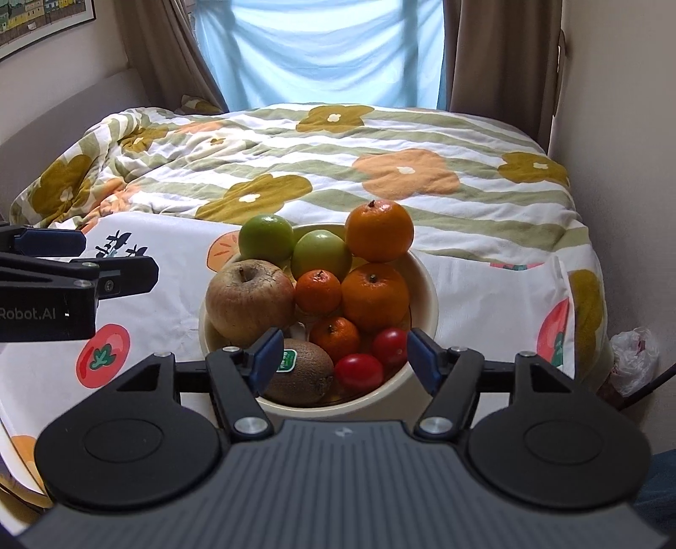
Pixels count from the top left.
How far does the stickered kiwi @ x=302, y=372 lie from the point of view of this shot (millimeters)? about 195 mm
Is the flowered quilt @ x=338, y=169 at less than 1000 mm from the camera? yes
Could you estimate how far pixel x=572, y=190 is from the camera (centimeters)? about 89.0 cm
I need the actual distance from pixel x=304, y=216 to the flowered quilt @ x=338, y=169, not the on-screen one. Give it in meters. about 0.225 m
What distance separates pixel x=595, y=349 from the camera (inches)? about 16.0 in
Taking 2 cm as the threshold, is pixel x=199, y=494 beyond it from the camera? yes
